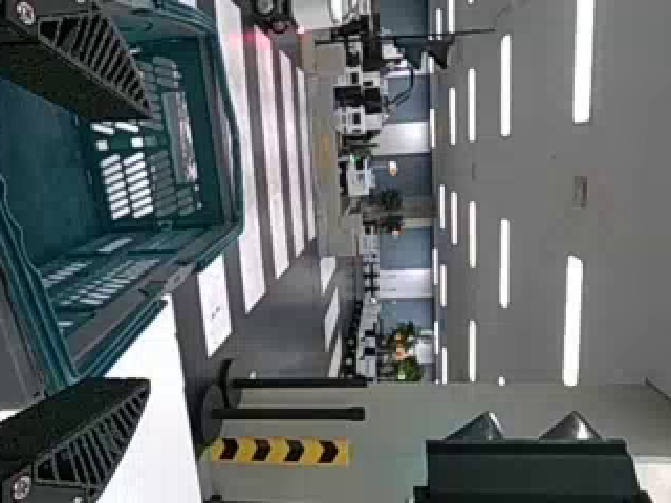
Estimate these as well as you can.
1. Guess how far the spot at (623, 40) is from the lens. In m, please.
around 3.16 metres
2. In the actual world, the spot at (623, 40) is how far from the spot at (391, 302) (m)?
around 9.27 metres
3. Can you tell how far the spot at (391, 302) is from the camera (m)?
around 11.98 metres
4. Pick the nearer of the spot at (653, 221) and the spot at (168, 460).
the spot at (168, 460)
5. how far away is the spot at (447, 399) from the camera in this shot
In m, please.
around 2.97 metres
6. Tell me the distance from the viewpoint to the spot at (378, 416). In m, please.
around 2.83 metres
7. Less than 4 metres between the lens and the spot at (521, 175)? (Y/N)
N
